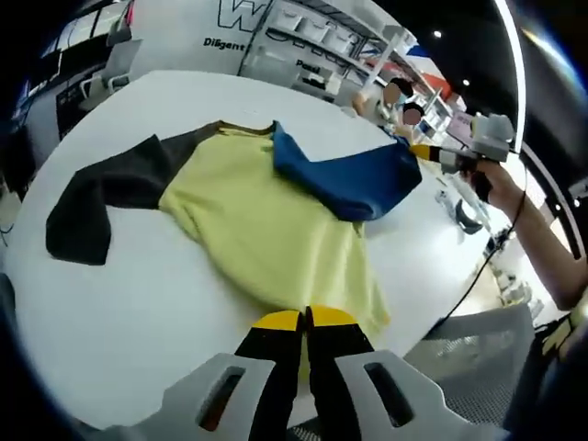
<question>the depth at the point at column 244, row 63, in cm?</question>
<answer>156.8cm</answer>
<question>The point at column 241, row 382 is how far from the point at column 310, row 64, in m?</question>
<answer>3.106m</answer>
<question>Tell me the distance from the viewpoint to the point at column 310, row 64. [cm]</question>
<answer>214.3cm</answer>
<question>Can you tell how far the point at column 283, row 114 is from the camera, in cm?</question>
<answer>52.6cm</answer>
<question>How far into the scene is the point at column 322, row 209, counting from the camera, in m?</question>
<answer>0.247m</answer>
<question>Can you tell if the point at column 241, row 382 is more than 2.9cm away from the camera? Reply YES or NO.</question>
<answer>YES</answer>
